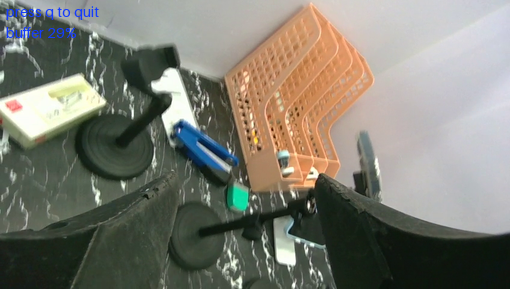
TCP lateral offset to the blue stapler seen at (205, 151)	left 8.5 centimeters
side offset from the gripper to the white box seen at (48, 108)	left 25.1 centimeters
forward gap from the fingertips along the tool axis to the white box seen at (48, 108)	16.1 centimeters
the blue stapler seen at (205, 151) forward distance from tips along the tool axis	23.1 centimeters
